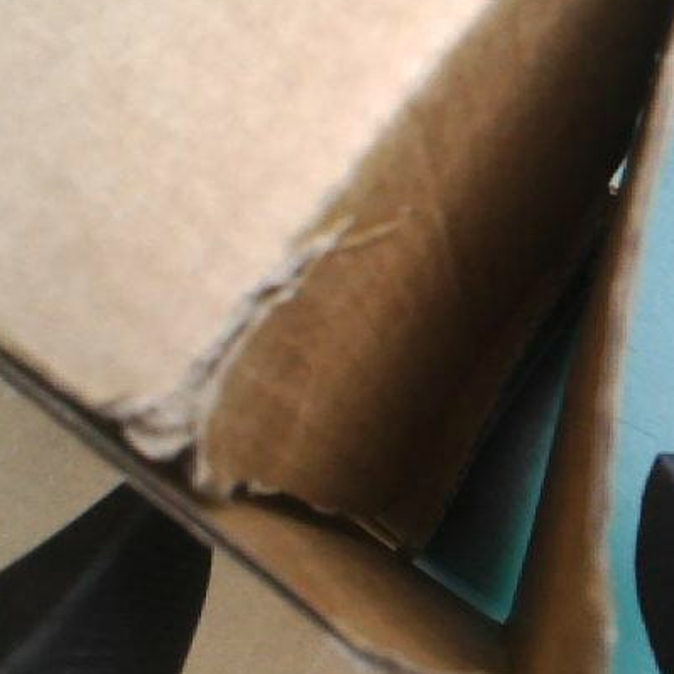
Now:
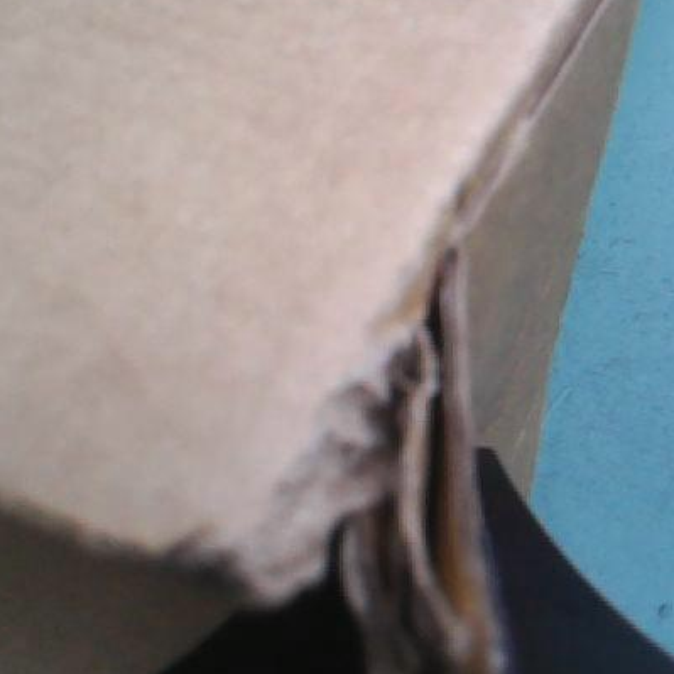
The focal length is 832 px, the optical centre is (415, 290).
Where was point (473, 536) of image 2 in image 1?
on the gripper
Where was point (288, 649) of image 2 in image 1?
on the gripper
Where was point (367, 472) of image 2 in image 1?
moved
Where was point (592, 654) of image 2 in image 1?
on the gripper
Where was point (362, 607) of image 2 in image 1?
on the gripper
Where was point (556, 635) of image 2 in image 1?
on the gripper
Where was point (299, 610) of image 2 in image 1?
on the gripper
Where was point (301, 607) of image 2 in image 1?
on the gripper
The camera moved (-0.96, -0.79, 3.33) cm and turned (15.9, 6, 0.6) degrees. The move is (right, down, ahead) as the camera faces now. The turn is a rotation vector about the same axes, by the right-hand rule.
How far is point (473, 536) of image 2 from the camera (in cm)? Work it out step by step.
In image 1: it moves with the camera, so can't triangulate
Depth by eye ≈ 9.2 cm
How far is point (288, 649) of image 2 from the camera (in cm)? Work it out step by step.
In image 1: it moves with the camera, so can't triangulate
Depth by eye ≈ 7.1 cm
